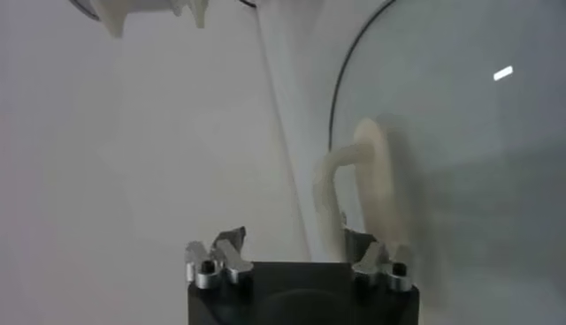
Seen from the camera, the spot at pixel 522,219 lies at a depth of 140 mm.
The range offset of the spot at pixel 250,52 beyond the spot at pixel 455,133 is 433 mm.
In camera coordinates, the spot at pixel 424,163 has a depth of 197 mm.
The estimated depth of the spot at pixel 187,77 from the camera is 568 mm.
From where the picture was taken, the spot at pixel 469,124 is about 159 mm away.
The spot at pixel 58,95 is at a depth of 511 mm.
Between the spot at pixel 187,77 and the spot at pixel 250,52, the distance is 140 mm.
